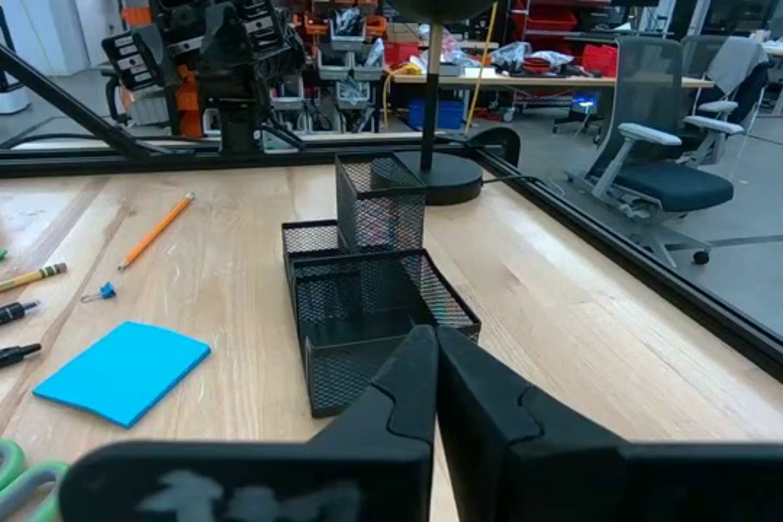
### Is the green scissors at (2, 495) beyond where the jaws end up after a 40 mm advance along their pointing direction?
yes

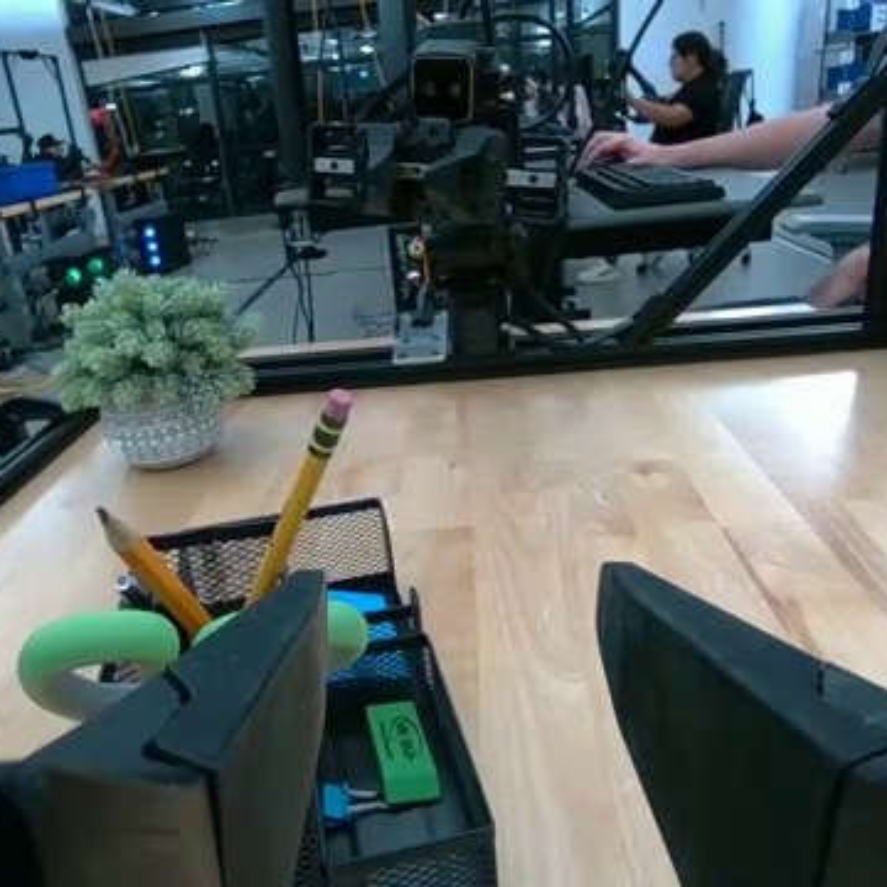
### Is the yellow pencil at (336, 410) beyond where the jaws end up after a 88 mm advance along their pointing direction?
yes

